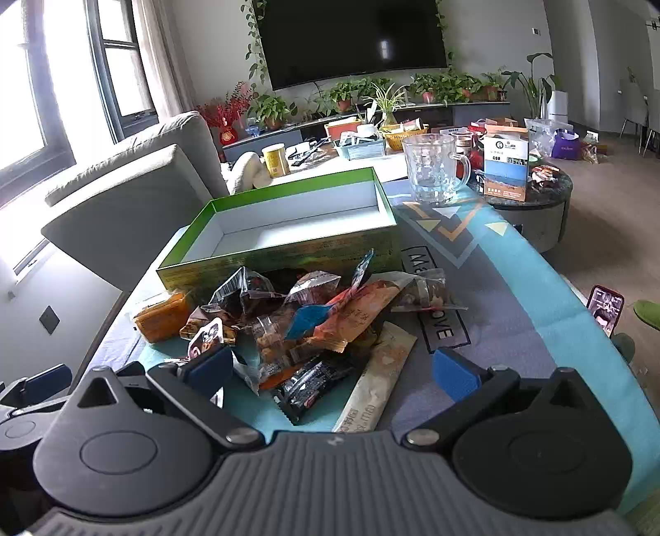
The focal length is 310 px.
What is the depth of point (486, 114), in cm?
224.8
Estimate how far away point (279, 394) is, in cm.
22.7
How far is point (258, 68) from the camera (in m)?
2.089
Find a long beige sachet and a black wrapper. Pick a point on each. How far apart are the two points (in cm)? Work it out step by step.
Long beige sachet: pixel (372, 384), depth ≈ 21.1 cm
Black wrapper: pixel (312, 384), depth ≈ 21.8 cm
Offset across the image ≈ 4.4 cm
Depth offset = 21.8 − 21.1 = 0.7 cm
Total distance = √(offset across the image² + depth offset²) = √(4.4² + 0.7²) = 4.5 cm
